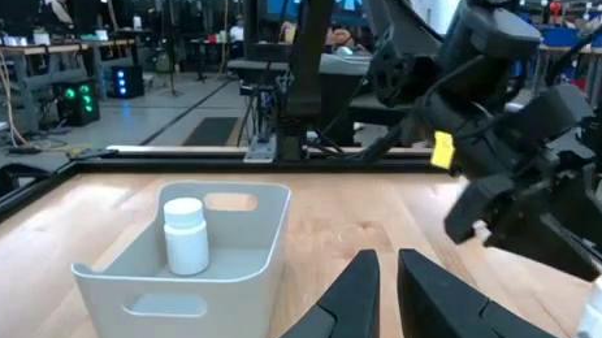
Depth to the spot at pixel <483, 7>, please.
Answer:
345 millimetres
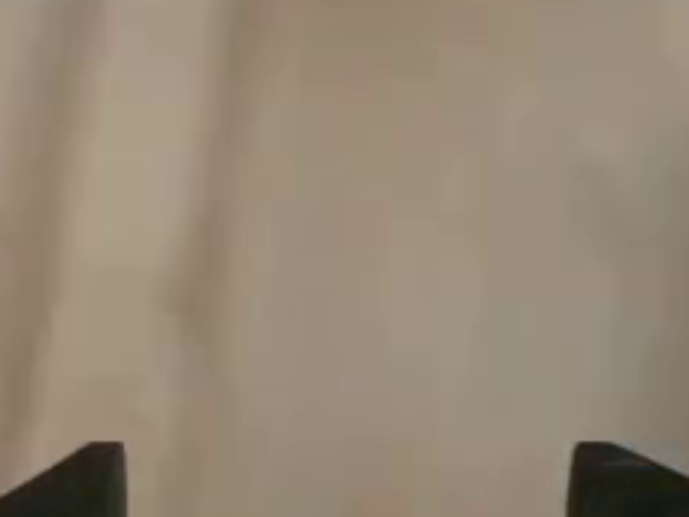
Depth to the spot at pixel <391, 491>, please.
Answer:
255 millimetres
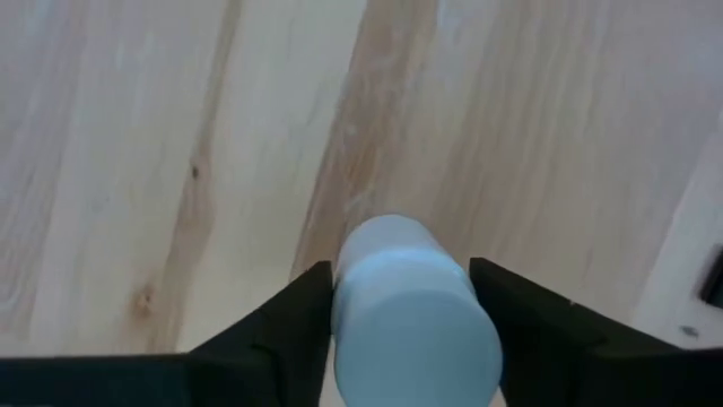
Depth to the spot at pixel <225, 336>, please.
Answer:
64 millimetres
